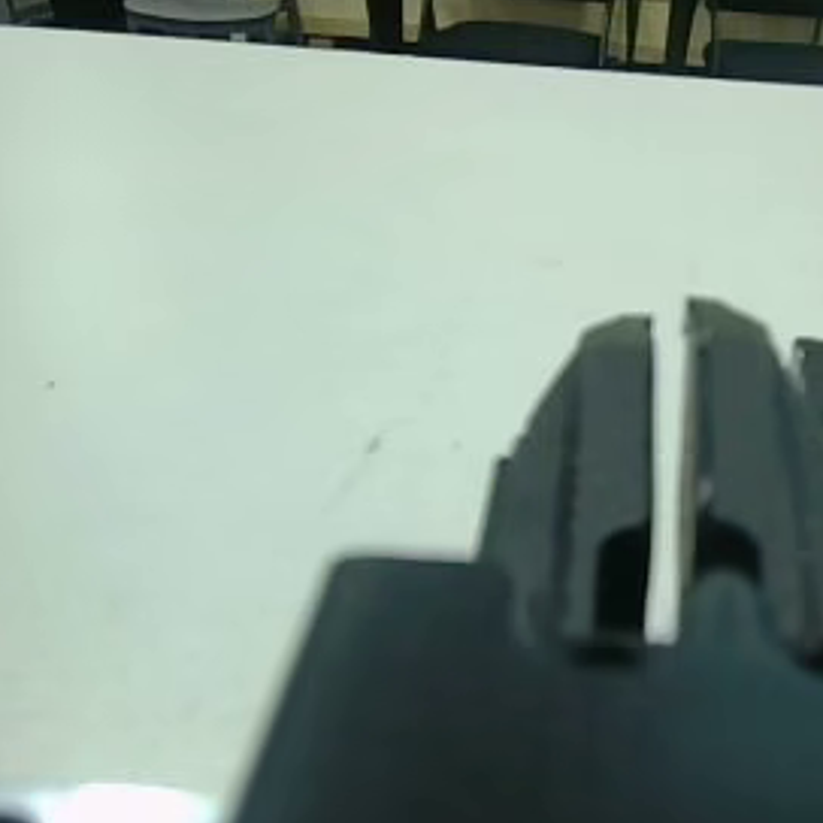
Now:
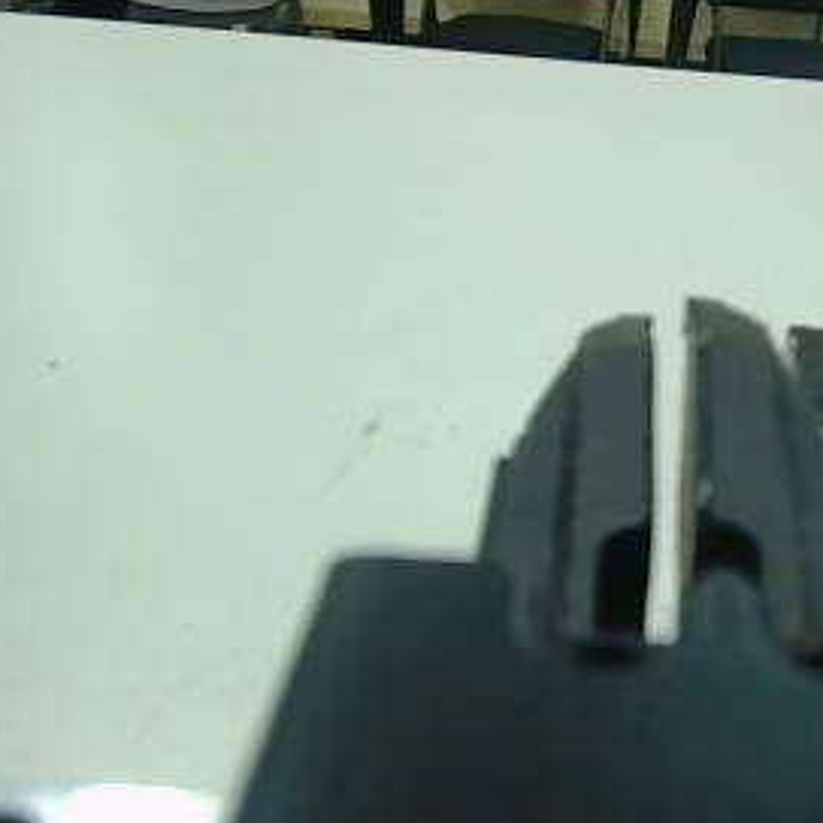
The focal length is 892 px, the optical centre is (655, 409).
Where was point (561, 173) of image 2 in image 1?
[561, 183]
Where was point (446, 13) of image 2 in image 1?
[444, 20]
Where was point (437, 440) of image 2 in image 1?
[439, 458]
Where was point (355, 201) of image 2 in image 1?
[354, 213]
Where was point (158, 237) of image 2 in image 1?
[156, 252]
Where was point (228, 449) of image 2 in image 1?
[227, 470]
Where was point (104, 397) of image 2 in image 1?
[101, 418]
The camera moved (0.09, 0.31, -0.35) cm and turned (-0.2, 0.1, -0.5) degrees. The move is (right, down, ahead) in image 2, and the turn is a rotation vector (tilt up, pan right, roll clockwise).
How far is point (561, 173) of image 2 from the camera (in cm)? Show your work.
In image 1: (561, 183)
Lens distortion: small
Corrected for the turn = (561, 183) rotated by (0.2, -0.1, 0.5) degrees = (561, 179)
Shift in y = 179 - 173 = 6 px, too small to triangulate
Estimated depth ≈ 41.6 cm
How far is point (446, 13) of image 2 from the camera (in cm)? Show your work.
In image 1: (444, 20)
Lens distortion: small
Corrected for the turn = (444, 20) rotated by (0.2, -0.1, 0.5) degrees = (445, 14)
Shift in x = 445 - 446 = -1 px, too small to triangulate
Estimated depth ≈ 253.2 cm
